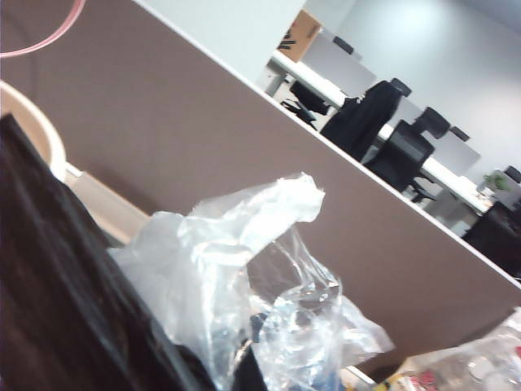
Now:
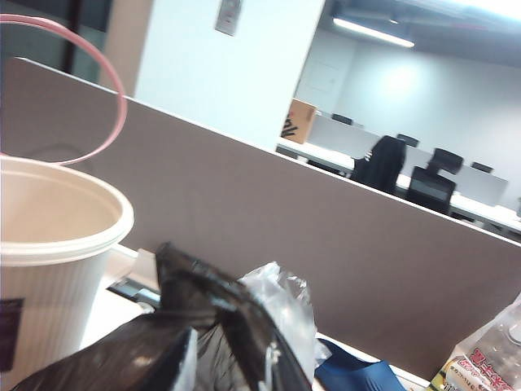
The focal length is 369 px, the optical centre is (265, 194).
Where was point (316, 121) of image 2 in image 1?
[316, 41]
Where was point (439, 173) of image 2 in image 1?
[422, 133]
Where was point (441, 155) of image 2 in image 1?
[430, 116]
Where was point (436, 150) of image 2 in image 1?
[428, 109]
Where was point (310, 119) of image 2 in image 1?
[311, 36]
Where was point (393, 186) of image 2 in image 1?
[375, 135]
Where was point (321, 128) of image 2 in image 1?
[319, 49]
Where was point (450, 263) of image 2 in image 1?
[433, 279]
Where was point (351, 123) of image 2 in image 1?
[351, 52]
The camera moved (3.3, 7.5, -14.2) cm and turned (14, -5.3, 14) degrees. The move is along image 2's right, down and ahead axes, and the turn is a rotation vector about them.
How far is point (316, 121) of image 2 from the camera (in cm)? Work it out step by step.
In image 1: (316, 41)
Lens distortion: small
Corrected for the turn = (316, 41) rotated by (-14, 5.3, -14) degrees = (320, 126)
Shift in y = 126 − 121 = 5 px, too small to triangulate
Depth ≈ 399.9 cm
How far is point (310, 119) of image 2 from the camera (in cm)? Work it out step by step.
In image 1: (311, 36)
Lens distortion: small
Corrected for the turn = (311, 36) rotated by (-14, 5.3, -14) degrees = (314, 123)
Shift in x = 314 − 310 = 4 px, too small to triangulate
Depth ≈ 380.1 cm
